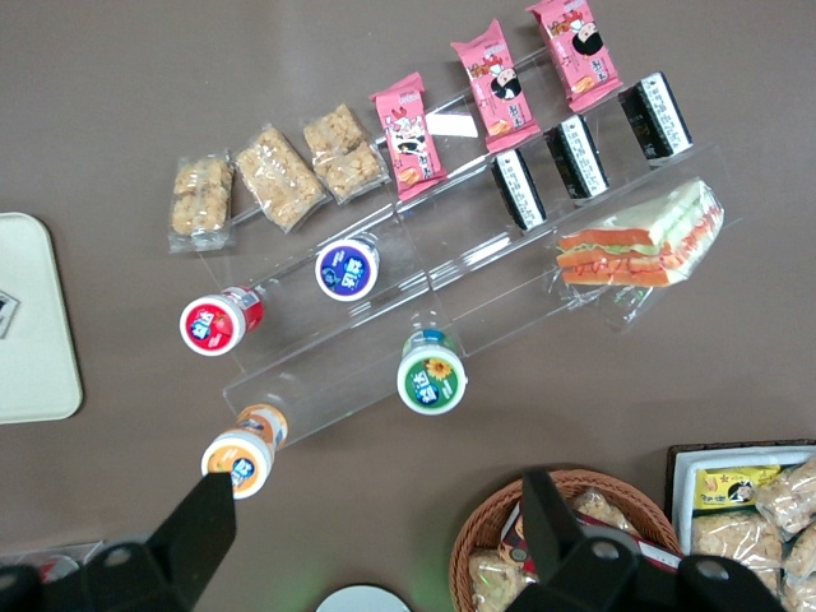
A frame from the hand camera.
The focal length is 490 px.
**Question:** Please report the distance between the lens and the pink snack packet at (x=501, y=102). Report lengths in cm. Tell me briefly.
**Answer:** Maybe 51.0 centimetres.

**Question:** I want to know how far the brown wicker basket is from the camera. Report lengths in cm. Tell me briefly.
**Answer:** 62.9 centimetres.

